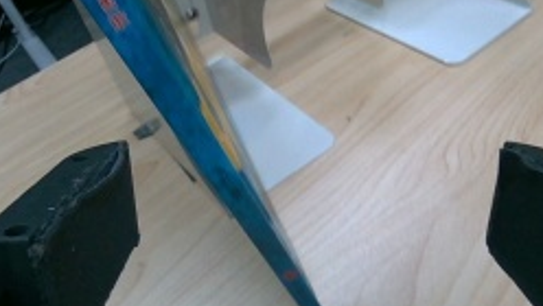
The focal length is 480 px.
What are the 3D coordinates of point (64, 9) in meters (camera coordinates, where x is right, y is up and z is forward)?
(-0.893, 0.618, 2.104)

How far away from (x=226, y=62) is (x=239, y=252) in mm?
172

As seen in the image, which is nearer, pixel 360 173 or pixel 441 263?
pixel 441 263

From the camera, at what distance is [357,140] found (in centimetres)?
29.2

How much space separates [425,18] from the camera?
0.362m

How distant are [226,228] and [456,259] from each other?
12.2 cm

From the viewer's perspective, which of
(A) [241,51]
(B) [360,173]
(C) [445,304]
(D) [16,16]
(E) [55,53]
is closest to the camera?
(C) [445,304]

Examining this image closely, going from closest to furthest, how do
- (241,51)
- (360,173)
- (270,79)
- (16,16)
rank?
(360,173) → (270,79) → (241,51) → (16,16)

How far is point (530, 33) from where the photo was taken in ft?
1.084

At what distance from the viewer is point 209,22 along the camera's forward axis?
36.6 centimetres

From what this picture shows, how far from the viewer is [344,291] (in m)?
0.224

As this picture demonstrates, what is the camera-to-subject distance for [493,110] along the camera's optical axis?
288mm

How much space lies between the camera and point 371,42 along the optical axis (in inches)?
14.08

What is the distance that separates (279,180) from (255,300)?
7.7cm

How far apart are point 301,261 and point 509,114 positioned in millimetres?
155

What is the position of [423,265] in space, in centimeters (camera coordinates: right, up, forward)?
(7.4, -5.5, 22.6)

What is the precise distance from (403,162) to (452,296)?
85 millimetres

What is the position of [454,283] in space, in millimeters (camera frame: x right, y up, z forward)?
(86, -61, 217)

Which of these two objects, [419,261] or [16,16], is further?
[16,16]

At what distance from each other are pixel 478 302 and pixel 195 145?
0.519 ft

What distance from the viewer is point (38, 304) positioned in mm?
67

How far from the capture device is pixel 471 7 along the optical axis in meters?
0.361

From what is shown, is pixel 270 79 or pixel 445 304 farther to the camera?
pixel 270 79
